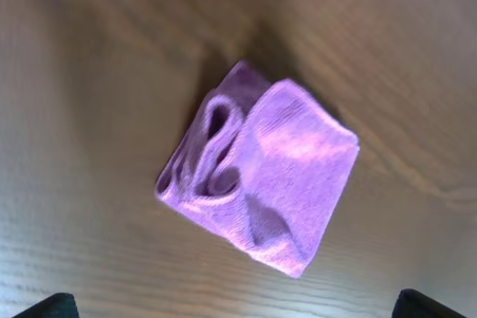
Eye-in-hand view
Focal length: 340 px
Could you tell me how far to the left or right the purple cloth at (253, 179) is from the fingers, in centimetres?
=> right by 1.6 centimetres
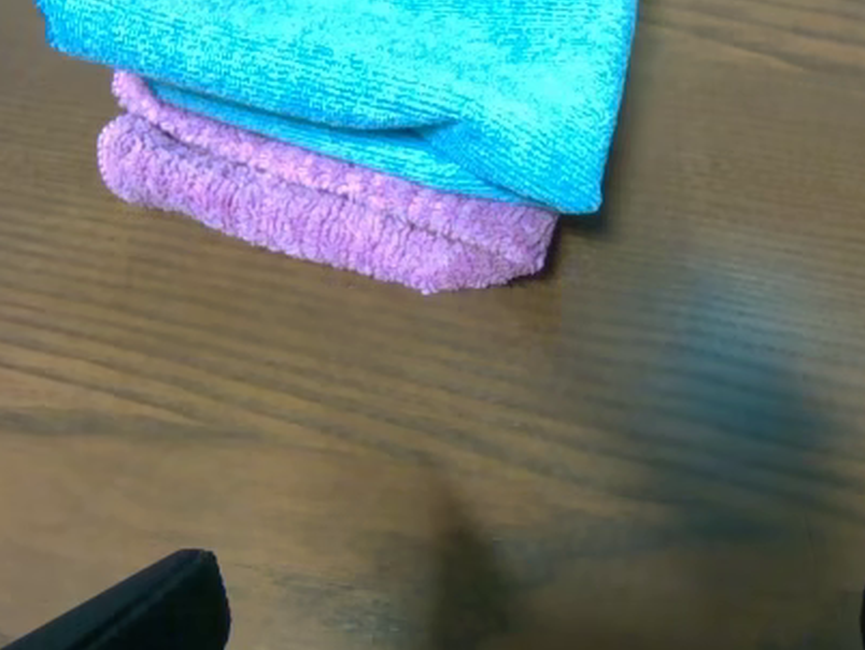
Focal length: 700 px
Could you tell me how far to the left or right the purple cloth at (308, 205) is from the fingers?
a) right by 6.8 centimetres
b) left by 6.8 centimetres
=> b) left by 6.8 centimetres
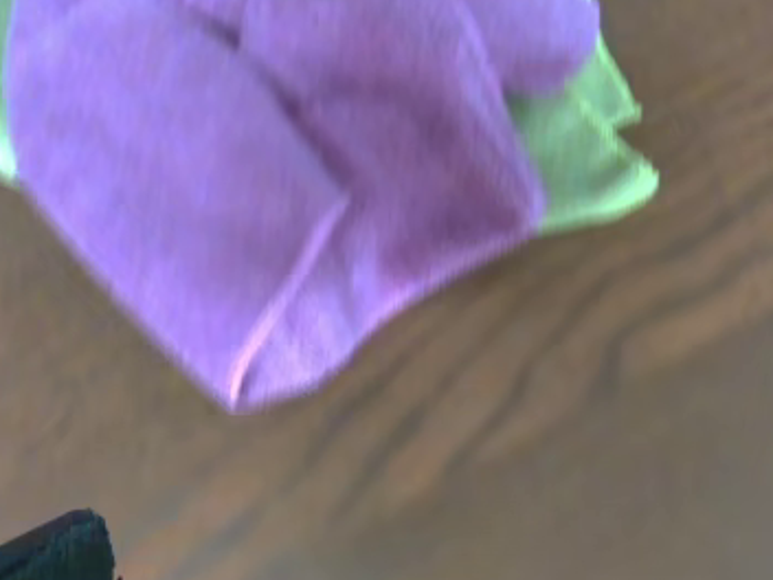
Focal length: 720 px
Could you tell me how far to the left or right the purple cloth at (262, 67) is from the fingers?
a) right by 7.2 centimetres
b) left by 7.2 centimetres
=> b) left by 7.2 centimetres
